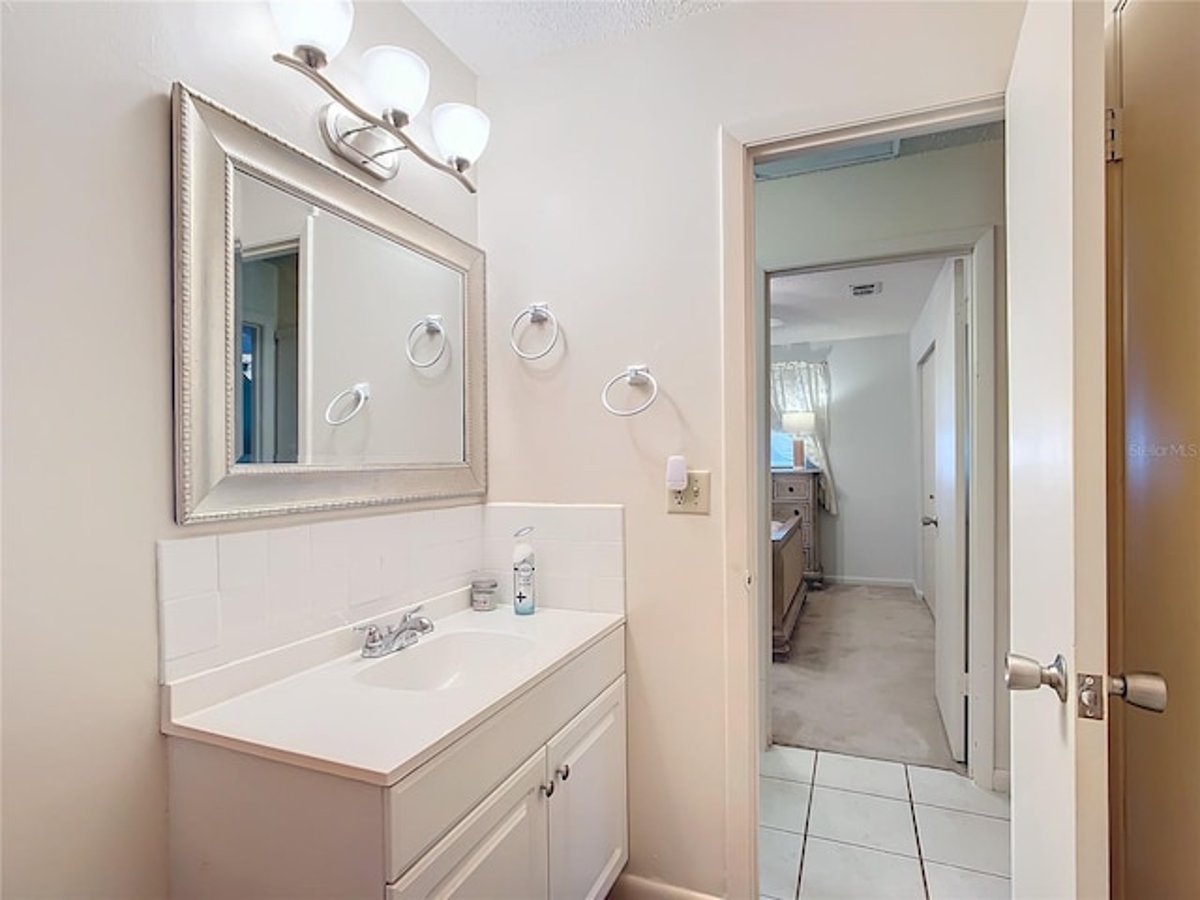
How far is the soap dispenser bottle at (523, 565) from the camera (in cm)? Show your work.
Endpoints: (523, 527), (525, 615)
True size ≈ 24.6 cm
Apparent size = sqrt((525 - 523)^2 + (615 - 527)^2) = 88 px
Focal length ≈ 600 px
Distance = focal length * true size / apparent size = 600 * 24.6 / 88 = 167.7 cm
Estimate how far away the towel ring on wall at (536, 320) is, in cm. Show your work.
Endpoints: (535, 302), (535, 361)
True size ≈ 17.0 cm
Apparent size = 361 - 302 = 59 px
Distance = focal length * true size / apparent size = 600 * 17.0 / 59 = 172.9 cm
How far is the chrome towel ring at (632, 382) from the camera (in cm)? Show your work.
Endpoints: (605, 410), (655, 376)
True size ≈ 16.3 cm
Apparent size = sqrt((655 - 605)^2 + (410 - 376)^2) = 60 px
Distance = focal length * true size / apparent size = 600 * 16.3 / 60 = 163.0 cm
